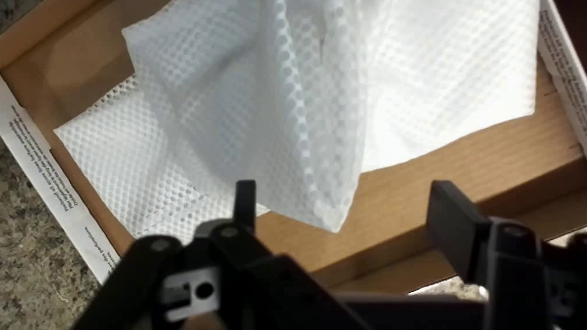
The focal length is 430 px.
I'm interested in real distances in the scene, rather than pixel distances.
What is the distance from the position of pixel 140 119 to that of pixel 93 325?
258mm

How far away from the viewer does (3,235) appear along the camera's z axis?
388 mm

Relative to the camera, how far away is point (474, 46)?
249 millimetres

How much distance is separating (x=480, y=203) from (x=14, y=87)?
15.76 inches

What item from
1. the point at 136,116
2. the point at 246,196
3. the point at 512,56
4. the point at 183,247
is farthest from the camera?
the point at 136,116

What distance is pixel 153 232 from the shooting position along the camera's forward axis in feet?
1.115

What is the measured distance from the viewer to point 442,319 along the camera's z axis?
0.092 meters

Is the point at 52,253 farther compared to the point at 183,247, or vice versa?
the point at 52,253

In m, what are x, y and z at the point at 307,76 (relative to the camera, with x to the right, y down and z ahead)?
(0.006, -0.042, 0.201)

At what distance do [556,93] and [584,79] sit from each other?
0.035 metres

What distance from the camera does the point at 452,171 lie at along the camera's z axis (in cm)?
34.4

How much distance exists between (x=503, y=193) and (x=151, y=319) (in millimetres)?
319

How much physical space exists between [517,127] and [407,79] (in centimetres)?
13.1

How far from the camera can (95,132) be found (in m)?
0.323

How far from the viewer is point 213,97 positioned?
0.259 metres

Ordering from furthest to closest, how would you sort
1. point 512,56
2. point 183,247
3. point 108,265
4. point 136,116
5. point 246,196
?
1. point 108,265
2. point 136,116
3. point 512,56
4. point 246,196
5. point 183,247

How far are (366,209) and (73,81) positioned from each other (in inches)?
10.58

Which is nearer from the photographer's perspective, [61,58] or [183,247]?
[183,247]

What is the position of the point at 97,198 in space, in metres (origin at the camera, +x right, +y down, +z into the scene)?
(-0.174, 0.030, 0.367)

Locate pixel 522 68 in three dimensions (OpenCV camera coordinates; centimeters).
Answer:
(13.5, -5.8, 26.1)

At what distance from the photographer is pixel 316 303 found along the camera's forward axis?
3.38 inches

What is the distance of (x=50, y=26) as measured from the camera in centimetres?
33.3

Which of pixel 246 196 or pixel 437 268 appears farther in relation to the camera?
pixel 437 268
